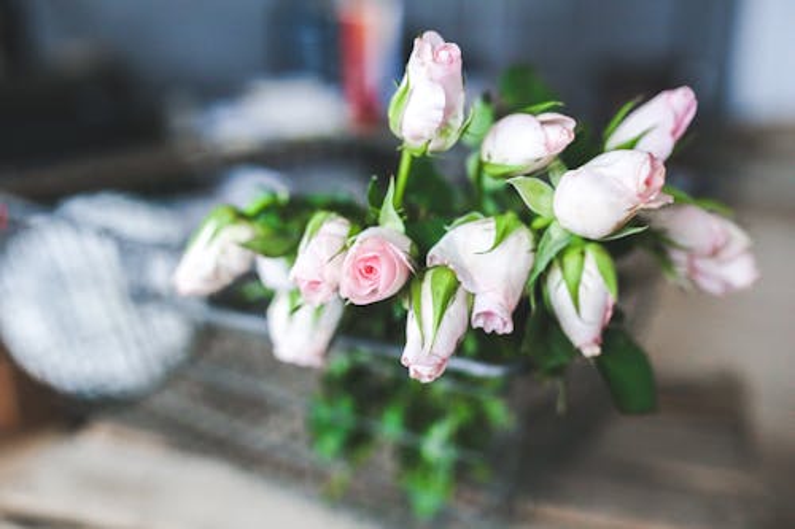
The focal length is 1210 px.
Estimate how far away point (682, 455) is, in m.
0.694
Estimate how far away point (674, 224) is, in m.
0.524
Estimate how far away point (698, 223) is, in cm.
52.4
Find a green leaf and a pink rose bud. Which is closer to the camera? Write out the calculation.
Green leaf: pixel (627, 374), depth ~ 52.1 cm
Pink rose bud: pixel (430, 96), depth ~ 46.8 cm
Comparison: 46.8 < 52.1
Closer: pink rose bud
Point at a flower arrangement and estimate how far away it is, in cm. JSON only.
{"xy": [480, 237], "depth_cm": 47.5}
